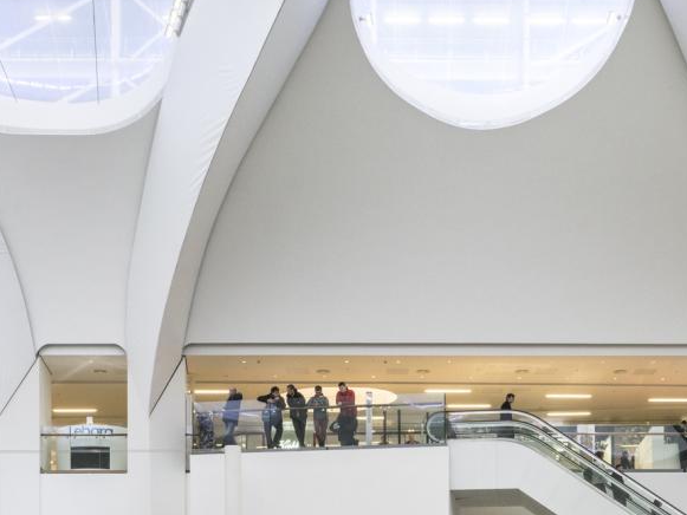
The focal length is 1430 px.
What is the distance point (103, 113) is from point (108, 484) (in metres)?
7.68

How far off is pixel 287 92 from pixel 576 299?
796 cm

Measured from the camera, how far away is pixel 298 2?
947 inches

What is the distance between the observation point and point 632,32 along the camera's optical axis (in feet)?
87.3

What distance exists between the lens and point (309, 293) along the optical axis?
3082 cm

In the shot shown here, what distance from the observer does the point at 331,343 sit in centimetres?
3126

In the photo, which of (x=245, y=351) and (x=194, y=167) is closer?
(x=194, y=167)

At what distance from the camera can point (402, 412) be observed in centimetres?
2775

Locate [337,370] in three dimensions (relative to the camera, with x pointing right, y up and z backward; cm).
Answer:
(-14, -268, -3372)

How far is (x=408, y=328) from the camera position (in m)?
31.0

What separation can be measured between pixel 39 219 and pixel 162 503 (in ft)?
20.7

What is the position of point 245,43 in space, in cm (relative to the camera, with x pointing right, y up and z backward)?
(-163, 358, -2415)

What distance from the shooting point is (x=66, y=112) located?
28.3 meters

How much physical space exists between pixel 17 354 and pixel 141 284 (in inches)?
127

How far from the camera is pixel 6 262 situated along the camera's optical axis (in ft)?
97.5

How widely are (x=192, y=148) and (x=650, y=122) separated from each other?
9009 millimetres

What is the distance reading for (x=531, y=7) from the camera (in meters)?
30.8

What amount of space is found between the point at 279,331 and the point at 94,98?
253 inches

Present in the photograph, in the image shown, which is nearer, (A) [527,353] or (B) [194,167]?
(B) [194,167]

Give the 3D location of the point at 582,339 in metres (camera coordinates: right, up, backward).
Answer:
(5.22, -1.79, -30.97)
